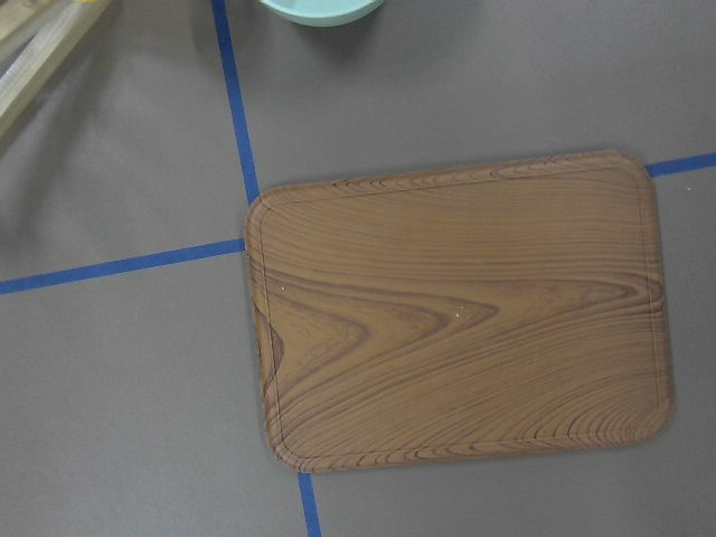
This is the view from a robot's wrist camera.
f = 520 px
1. Please tell me the depth of the spot at (524, 140) as seen from the camera.
(A) 39 centimetres (B) 113 centimetres (C) 66 centimetres
A
2. Please tell me the depth of the spot at (502, 241) as seen from the camera.
(A) 19 centimetres (B) 38 centimetres
B
3. Please tell me the depth of the spot at (91, 511) as seen from the camera.
(A) 74 centimetres (B) 12 centimetres (C) 41 centimetres (D) 22 centimetres
C
4. Please tell me the depth of the spot at (570, 241) as seen from the camera.
(A) 9 centimetres (B) 38 centimetres (C) 18 centimetres
B
5. Please tell me the depth of the spot at (624, 194) as seen from the camera.
(A) 23 centimetres (B) 38 centimetres
B
6. Please tell me the depth of the spot at (606, 442) as seen from the camera.
(A) 38 centimetres (B) 105 centimetres (C) 63 centimetres (D) 173 centimetres
A
7. Distance from the spot at (502, 241) to the spot at (606, 442)?
(A) 8 centimetres (B) 17 centimetres
B
8. Range to the spot at (452, 95)?
(A) 18 centimetres (B) 39 centimetres
B
